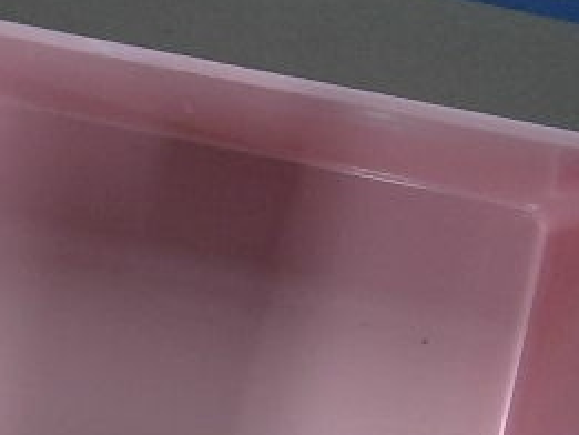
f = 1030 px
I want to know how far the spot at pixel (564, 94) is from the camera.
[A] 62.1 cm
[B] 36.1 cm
B

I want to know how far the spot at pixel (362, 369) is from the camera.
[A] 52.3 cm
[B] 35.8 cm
B

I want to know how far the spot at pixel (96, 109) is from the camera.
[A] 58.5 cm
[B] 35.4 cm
B

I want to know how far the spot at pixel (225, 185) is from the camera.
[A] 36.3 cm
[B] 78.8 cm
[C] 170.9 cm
A

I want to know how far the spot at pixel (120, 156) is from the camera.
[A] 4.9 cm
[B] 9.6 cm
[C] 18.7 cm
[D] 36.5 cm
D

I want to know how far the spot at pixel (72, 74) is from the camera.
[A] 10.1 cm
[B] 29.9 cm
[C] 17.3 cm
B

